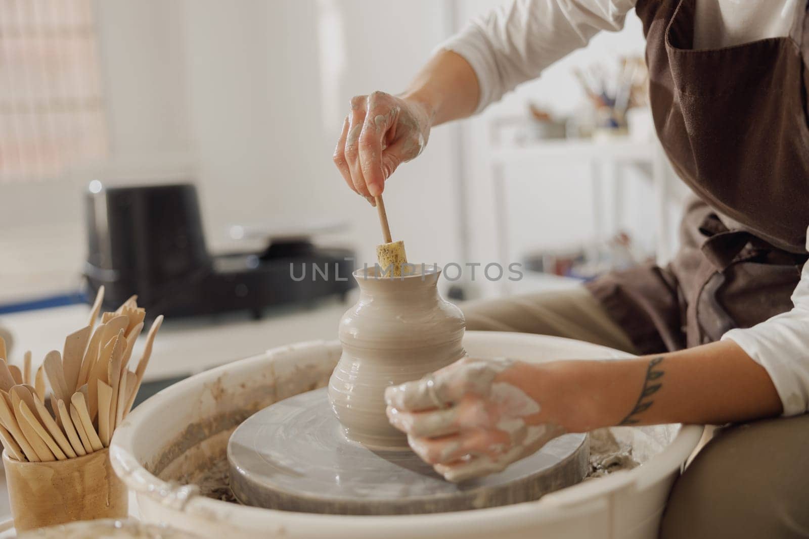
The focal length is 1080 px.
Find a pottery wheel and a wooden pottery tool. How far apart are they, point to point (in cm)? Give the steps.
Pottery wheel: pixel (368, 478), depth: about 85.0 cm
Wooden pottery tool: pixel (389, 247), depth: about 93.0 cm
Offset in the image plane: about 18.3 cm
Depth offset = 93.0 - 85.0 = 8.0 cm
Distance = sqrt(offset in the image plane^2 + depth offset^2) = sqrt(18.3^2 + 8.0^2) = 20.0 cm
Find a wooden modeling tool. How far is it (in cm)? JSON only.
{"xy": [143, 363], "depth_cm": 96.8}
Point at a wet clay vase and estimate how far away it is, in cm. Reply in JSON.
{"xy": [390, 348], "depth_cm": 89.6}
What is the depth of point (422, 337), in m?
0.90
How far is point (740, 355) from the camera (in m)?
0.81
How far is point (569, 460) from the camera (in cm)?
86.2
